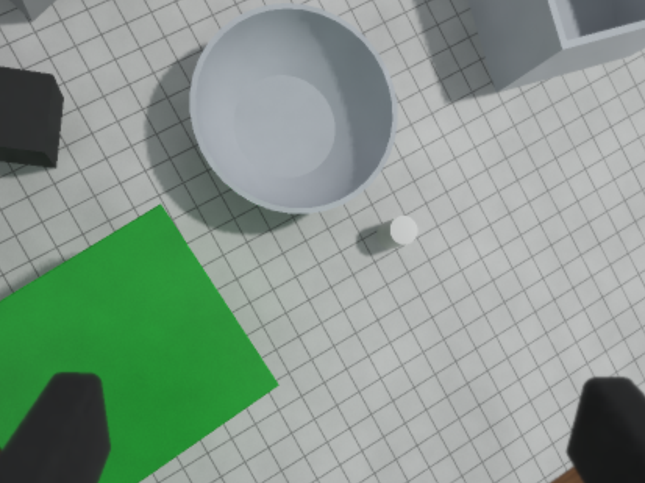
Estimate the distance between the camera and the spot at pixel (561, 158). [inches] 17.0 in
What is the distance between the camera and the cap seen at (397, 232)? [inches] 14.7 in
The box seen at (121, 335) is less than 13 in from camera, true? Yes
